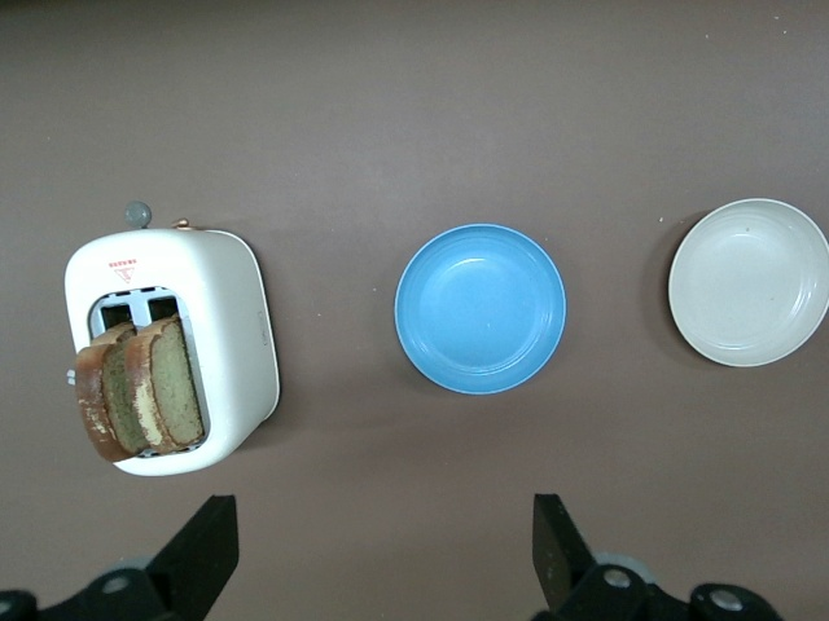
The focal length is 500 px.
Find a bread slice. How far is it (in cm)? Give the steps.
Position in the image: (101, 388)
Opposite edges: (102, 333), (116, 461)
Size in pixels = √((116 - 102)² + (461 - 333)²) = 129 px
Real size ≈ 10.6 cm
Depth = focal length · real size / size in pixels = 500 · 10.6 / 129 = 41.1 cm
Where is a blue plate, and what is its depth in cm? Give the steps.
Position in the image: (482, 303)
Opposite edges: (395, 309), (565, 309)
Size in pixels = 565 - 395 = 170 px
Real size ≈ 19.8 cm
Depth = focal length · real size / size in pixels = 500 · 19.8 / 170 = 58.2 cm
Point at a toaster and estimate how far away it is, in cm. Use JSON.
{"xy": [139, 277], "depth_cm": 43.2}
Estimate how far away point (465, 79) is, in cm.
57.3
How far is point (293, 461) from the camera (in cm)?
62.2
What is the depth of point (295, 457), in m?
0.622
